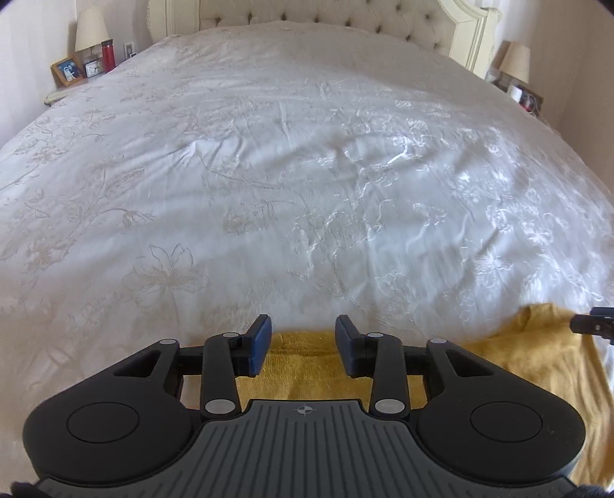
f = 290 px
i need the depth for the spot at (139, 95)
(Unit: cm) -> Roughly 50.7 cm
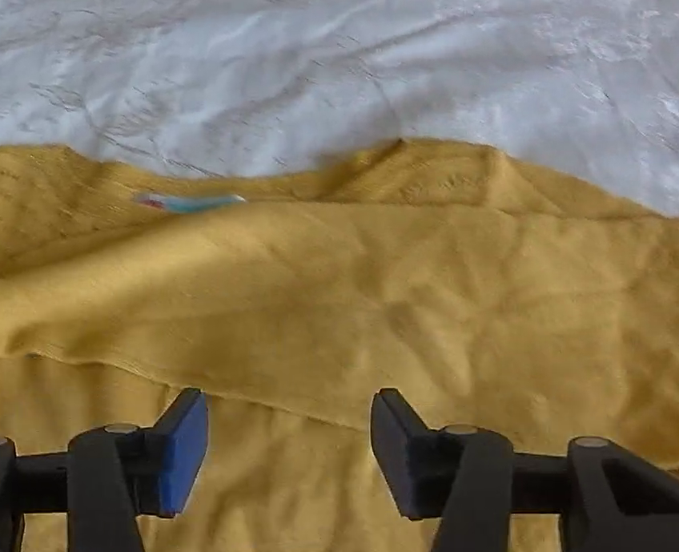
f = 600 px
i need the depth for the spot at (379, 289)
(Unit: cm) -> Roughly 25.9 cm
